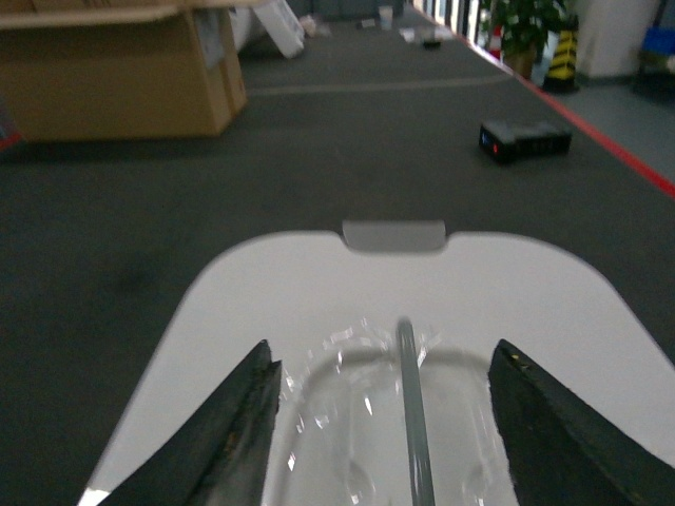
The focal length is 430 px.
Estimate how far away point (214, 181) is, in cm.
75.4
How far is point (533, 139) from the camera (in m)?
0.735
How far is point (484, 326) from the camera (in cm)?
19.2
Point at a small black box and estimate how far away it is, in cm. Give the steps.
Location: (507, 141)
Edges: (479, 141), (570, 141)
Apparent size = 570 - 479 = 91 px
True size ~ 15.4 cm
Distance = focal length * true size / apparent size = 430 * 15.4 / 91 = 72.8 cm
